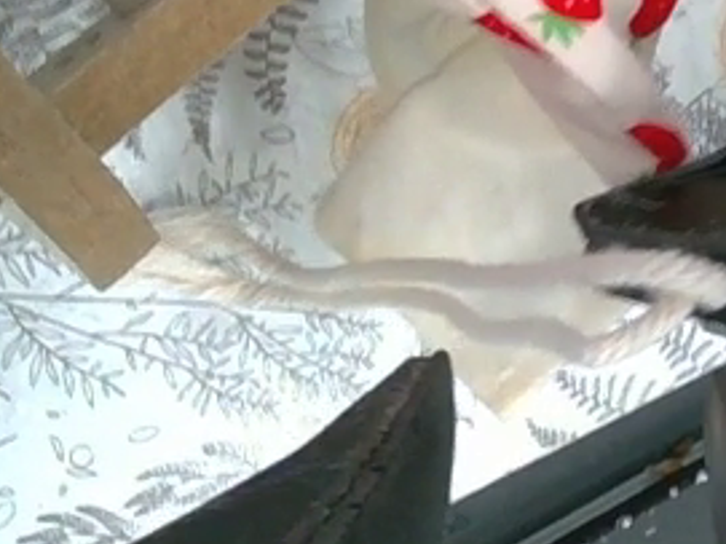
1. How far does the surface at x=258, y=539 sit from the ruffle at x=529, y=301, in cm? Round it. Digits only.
13
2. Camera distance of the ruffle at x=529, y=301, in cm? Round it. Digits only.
21
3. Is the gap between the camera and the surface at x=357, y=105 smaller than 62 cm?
yes
